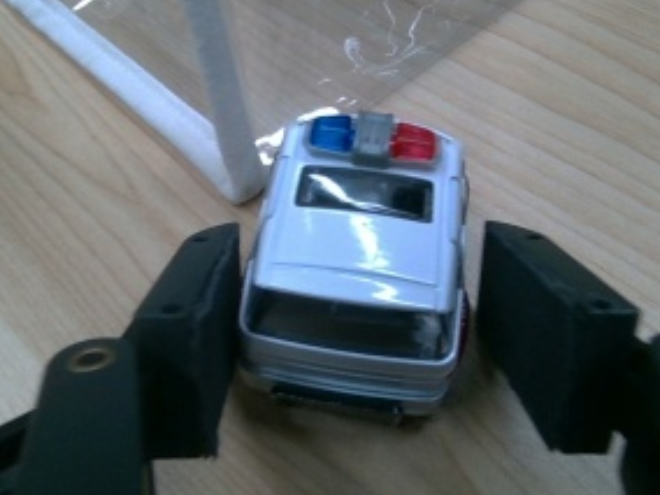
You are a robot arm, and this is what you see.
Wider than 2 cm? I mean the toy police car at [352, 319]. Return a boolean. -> true
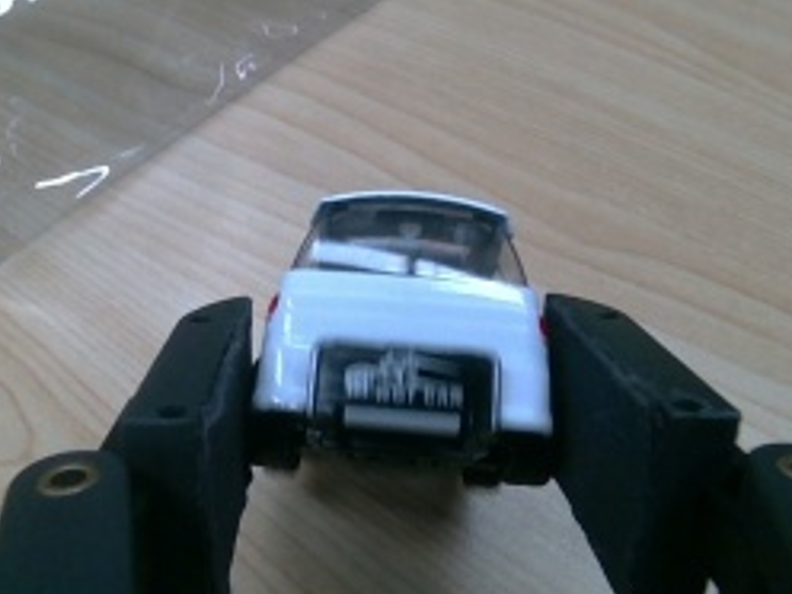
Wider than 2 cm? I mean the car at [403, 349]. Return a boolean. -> true
